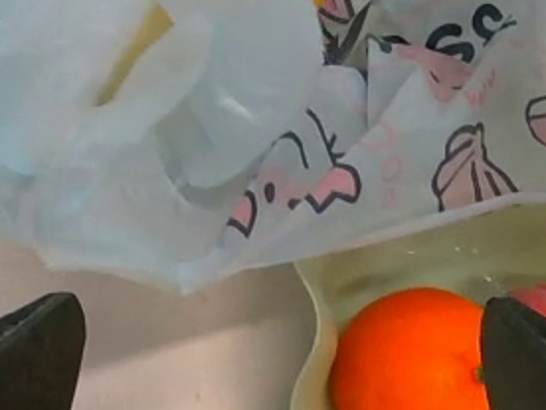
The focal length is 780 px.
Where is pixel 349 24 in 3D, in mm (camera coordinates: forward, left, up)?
(374, -37, 87)

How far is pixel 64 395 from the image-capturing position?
0.499ft

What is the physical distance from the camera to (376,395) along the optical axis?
0.294m

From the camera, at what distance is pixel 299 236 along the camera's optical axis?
0.796 ft

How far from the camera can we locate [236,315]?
32.4cm

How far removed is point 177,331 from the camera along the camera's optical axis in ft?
1.021

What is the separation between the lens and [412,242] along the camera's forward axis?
0.366 m

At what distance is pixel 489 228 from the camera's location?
1.234 feet

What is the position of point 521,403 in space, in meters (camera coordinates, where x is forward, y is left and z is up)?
(0.118, -0.039, -0.031)

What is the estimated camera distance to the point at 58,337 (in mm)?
146

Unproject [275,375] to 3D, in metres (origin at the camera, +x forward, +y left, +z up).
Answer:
(0.325, -0.002, -0.072)

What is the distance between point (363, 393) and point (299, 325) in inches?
1.93

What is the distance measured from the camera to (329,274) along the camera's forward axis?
0.343 metres
